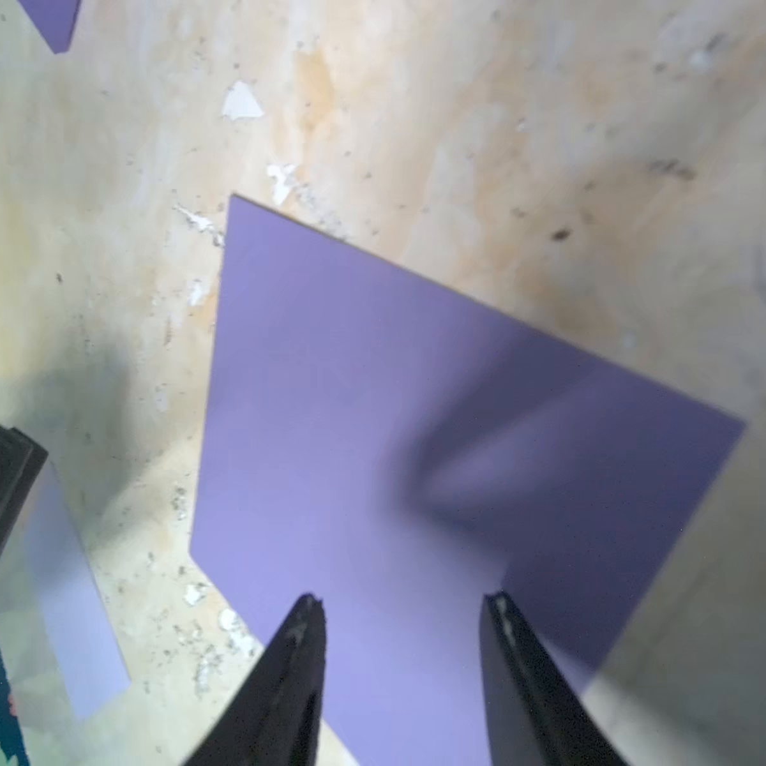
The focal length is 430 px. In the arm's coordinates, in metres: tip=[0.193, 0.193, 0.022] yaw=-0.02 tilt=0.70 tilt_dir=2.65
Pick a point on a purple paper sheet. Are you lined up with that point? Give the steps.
Purple paper sheet: at (432, 458)
Where the gripper would land if it went straight down: (434, 575)
Offset right in the picture ≈ -0.002 m
Offset up in the picture ≈ 0.029 m
Picture right, in the arm's axes = (cos(yaw), sin(yaw)) = (cos(-0.02), sin(-0.02)) = (1.000, -0.020)
Picture up, in the arm's axes = (-sin(yaw), cos(yaw)) = (0.020, 1.000)
Move = offset right × picture right + offset up × picture up = -0.002 × (1.000, -0.020) + 0.029 × (0.020, 1.000) = (-0.001, 0.029) m
New position = tip + move = (0.193, 0.193) + (-0.001, 0.029) = (0.192, 0.222) m
Length of the move = √((-0.001)² + 0.029²) = 0.029 m
Lined up (within 0.02 m)? 0.029 ≥ 0.02, so no
